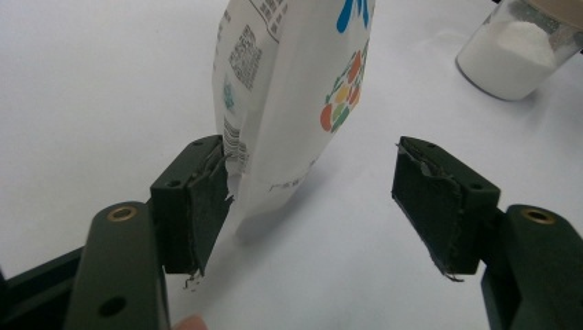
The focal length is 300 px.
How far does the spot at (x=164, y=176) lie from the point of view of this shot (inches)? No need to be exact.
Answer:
approx. 3 inches
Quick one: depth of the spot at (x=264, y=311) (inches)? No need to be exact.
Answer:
approx. 5 inches
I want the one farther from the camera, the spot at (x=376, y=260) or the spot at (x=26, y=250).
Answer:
the spot at (x=376, y=260)
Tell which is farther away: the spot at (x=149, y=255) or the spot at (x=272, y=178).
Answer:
the spot at (x=272, y=178)
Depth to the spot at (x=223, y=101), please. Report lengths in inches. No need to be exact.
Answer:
approx. 4 inches
